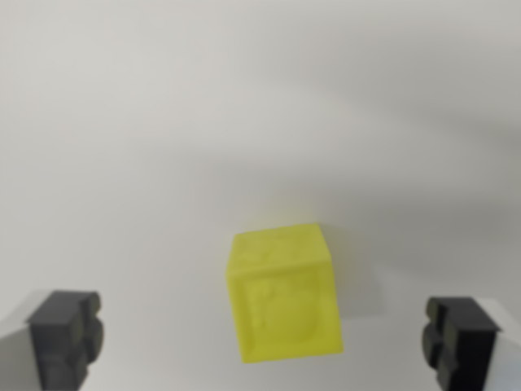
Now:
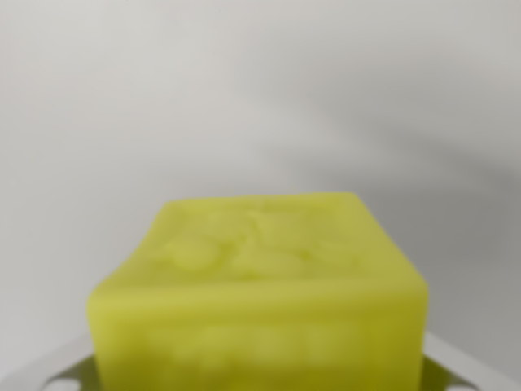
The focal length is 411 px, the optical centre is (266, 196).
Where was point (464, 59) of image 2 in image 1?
[452, 140]
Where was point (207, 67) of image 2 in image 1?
[219, 175]
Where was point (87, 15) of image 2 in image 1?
[110, 146]
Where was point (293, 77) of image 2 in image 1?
[298, 175]
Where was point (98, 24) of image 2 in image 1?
[120, 152]
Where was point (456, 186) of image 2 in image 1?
[461, 251]
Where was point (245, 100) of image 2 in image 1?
[257, 199]
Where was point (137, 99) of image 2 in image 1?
[161, 210]
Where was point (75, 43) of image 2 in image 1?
[102, 170]
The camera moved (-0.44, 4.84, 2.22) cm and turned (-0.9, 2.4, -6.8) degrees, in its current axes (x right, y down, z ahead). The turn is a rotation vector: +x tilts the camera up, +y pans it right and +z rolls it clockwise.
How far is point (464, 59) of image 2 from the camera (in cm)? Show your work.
Same point in image 1: (452, 140)
Lens distortion: small
With the camera's turn undone = (452, 140) rotated by (0.9, -2.4, 6.8) degrees = (438, 156)
Disparity in y = 156 - 59 = 97 px
Pixels from centre = 156 - 196 = -40 px
Depth = (focal length · move down - pixels from centre · move ahead) / disparity = (411 · 4.84 - (-40) · 2.22) / 97 = (1989.24 - (-88.8)) / 97 = 2078.04 / 97 = 21.4 cm
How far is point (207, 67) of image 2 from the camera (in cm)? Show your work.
Same point in image 1: (219, 175)
Lens distortion: small
With the camera's turn undone = (219, 175) rotated by (0.9, -2.4, 6.8) degrees = (205, 162)
Disparity in y = 162 - 67 = 95 px
Pixels from centre = 162 - 196 = -34 px
Depth = (focal length · move down - pixels from centre · move ahead) / disparity = (411 · 4.84 - (-34) · 2.22) / 95 = (1989.24 - (-75.48)) / 95 = 2064.72 / 95 = 21.7 cm
